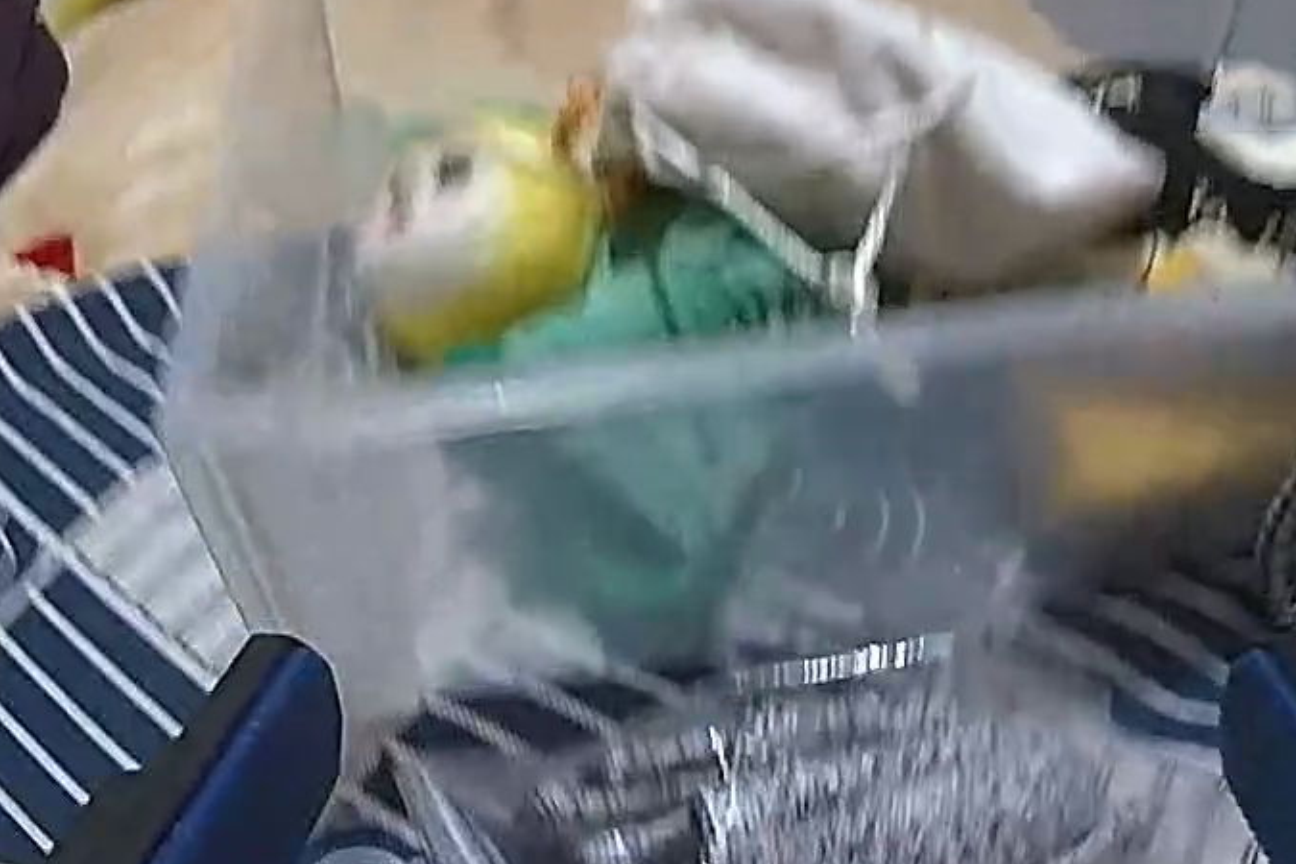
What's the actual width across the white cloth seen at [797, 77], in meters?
0.042 m
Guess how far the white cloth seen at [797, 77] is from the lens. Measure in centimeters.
19.4 cm
